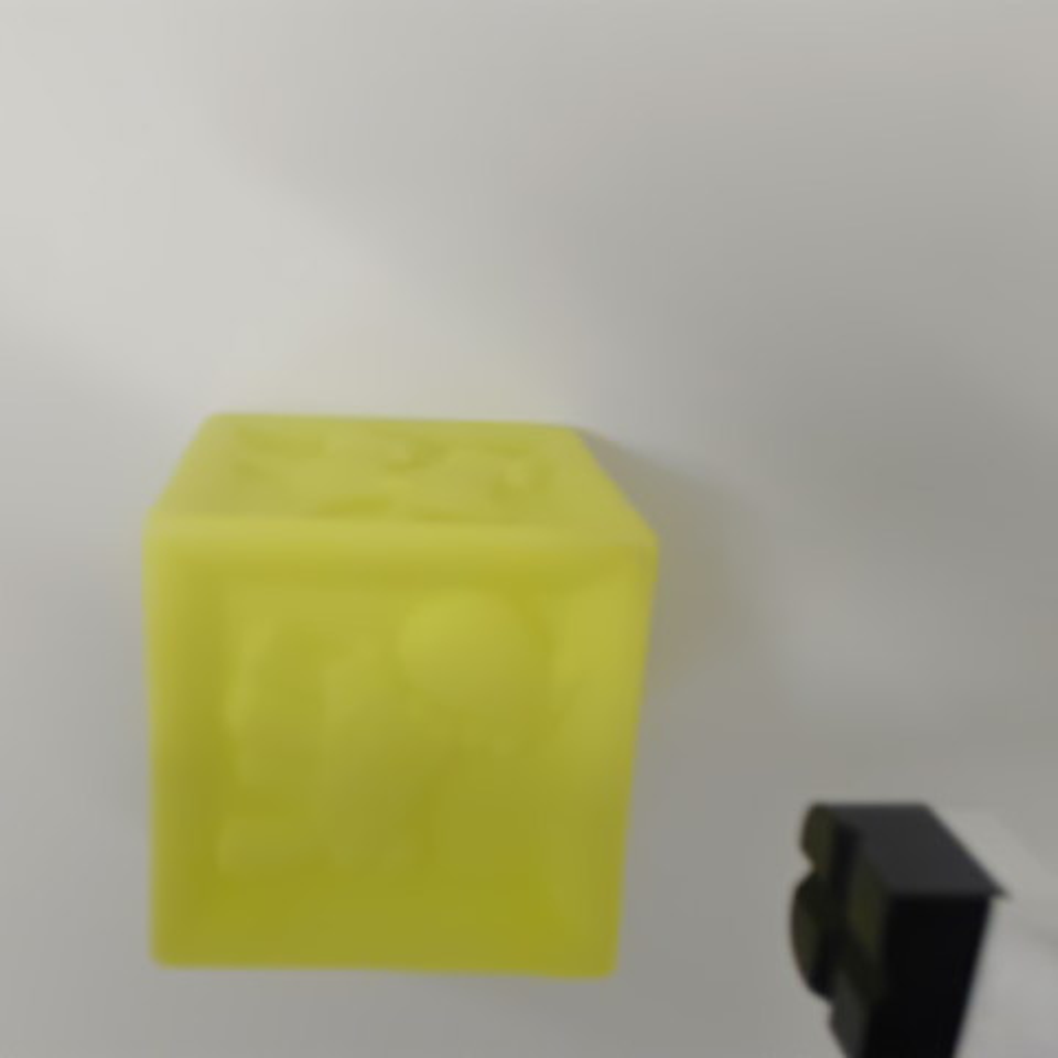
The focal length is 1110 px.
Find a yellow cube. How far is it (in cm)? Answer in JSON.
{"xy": [400, 611], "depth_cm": 12.0}
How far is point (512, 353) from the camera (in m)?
0.161
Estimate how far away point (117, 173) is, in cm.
15.5
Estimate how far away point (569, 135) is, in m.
0.153
